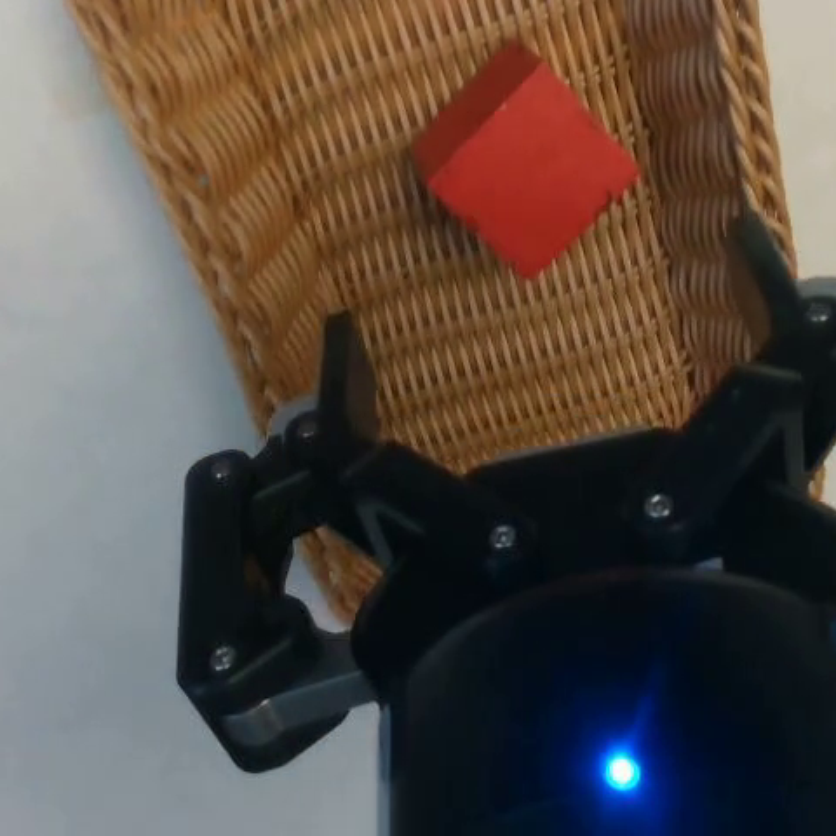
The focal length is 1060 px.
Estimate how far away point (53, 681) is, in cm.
49.7
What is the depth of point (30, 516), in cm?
45.5
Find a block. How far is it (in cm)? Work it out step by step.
Position in the image: (512, 155)
Edges: (463, 220), (581, 102)
Span in the image = √((581 - 463)² + (220 - 102)²) = 167 px
True span ≈ 5.0 cm
Distance = focal length · true span / span in the image = 1060 · 5.0 / 167 = 31.7 cm
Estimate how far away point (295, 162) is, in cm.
37.6
